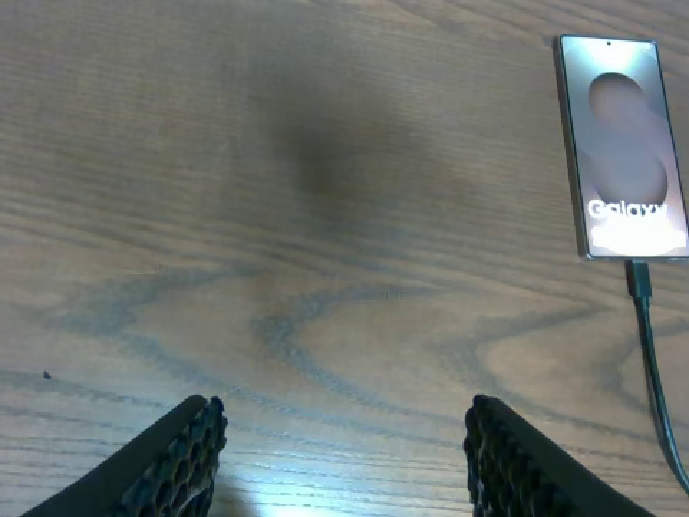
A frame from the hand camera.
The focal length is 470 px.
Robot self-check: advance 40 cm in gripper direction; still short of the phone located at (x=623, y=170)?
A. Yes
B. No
B
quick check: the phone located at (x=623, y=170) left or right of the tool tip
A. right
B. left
A
